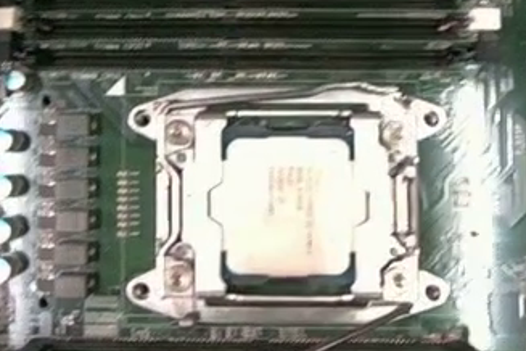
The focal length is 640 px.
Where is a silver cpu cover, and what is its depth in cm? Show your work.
Pixel: (287, 187)
Edges: (157, 206), (418, 203)
Apparent size = sqrt((418 - 157)**2 + (206 - 203)**2) = 261 px
Physical size ~ 8.3 cm
Distance = focal length * physical size / apparent size = 640 * 8.3 / 261 = 20.4 cm
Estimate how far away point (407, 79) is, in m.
0.208
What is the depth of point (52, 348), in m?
0.201
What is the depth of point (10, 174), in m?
0.205
